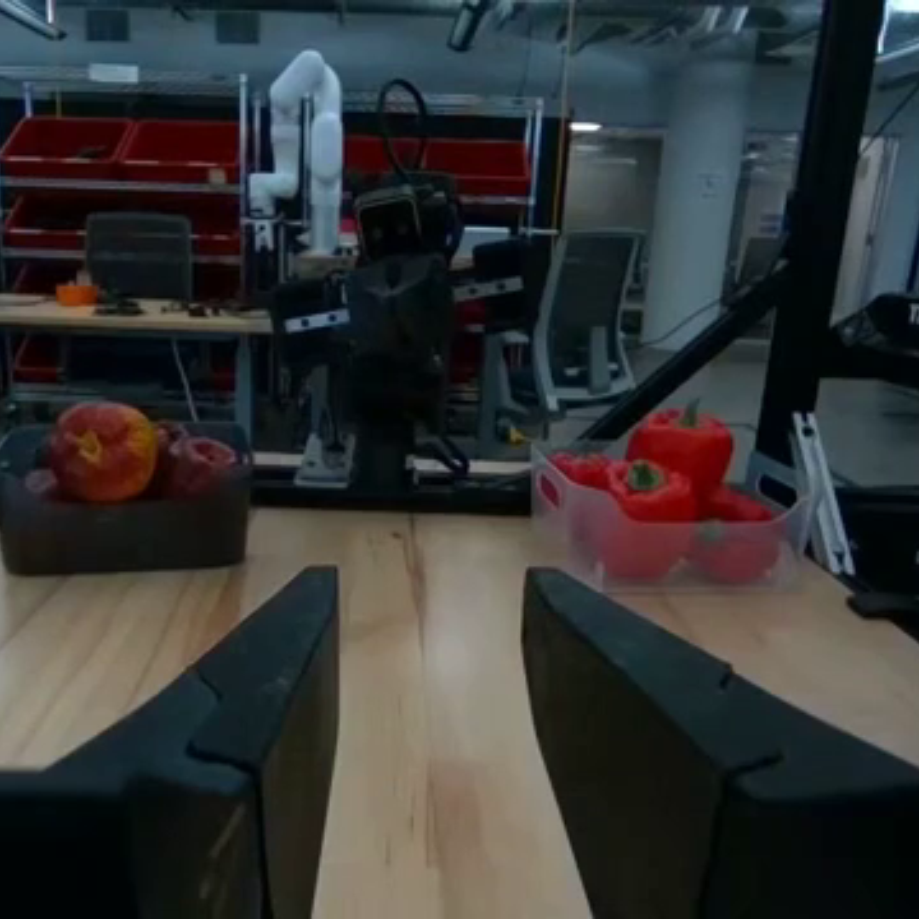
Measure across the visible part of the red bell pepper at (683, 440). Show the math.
True span ≈ 7.0 cm
Endpoints: (644, 421), (728, 463)
Apparent span = √((728 − 644)² + (463 − 421)²) = 94 px
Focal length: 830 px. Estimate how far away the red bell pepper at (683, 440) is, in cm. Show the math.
Depth = focal length × true span ÷ apparent span = 830 × 7.0 ÷ 94 = 61.8 cm
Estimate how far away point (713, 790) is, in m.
0.060
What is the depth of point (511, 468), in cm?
83.3
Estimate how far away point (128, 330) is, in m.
2.759
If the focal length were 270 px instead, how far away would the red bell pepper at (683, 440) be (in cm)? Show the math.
Depth = focal length × true span ÷ apparent span = 270 × 7.0 ÷ 94 = 20.1 cm
